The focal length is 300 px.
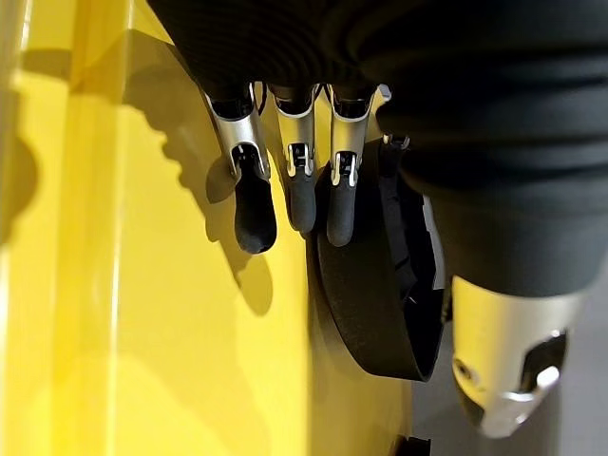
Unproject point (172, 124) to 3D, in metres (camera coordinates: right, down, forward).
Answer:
(-0.053, -0.046, 0.115)

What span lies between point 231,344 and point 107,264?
6.6 cm

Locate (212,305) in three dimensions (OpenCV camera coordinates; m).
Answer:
(-0.043, 0.026, 0.131)

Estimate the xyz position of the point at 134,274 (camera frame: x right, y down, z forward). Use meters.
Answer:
(-0.061, 0.010, 0.103)

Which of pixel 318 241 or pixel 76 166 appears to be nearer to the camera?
pixel 76 166

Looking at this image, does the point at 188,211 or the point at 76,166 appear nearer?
the point at 76,166

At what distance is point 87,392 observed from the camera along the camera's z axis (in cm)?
9.1

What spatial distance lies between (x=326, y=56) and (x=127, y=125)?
73mm

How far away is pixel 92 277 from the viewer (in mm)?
94

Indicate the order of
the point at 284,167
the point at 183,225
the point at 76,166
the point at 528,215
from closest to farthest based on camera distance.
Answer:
1. the point at 528,215
2. the point at 76,166
3. the point at 183,225
4. the point at 284,167

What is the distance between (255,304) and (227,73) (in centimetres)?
10.6

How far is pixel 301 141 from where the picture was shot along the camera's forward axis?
0.148 meters

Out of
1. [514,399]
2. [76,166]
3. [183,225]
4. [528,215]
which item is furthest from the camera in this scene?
[183,225]

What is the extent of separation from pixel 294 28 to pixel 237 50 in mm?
19

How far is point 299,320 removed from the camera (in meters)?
0.195

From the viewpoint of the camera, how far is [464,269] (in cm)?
6.4

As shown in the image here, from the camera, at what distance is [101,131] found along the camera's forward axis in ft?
0.324

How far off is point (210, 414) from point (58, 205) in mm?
101

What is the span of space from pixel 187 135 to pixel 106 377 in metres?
0.092

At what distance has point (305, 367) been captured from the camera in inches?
7.89

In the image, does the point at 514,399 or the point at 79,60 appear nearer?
the point at 514,399

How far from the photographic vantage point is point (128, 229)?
10.2cm

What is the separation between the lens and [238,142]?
0.386 ft
